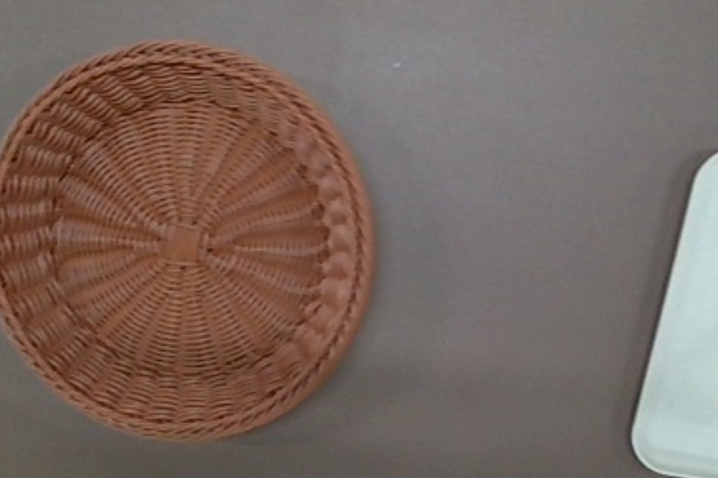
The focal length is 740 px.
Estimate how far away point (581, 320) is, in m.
0.592
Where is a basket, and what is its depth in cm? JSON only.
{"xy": [180, 259], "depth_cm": 58.5}
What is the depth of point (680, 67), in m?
0.559
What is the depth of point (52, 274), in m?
0.590
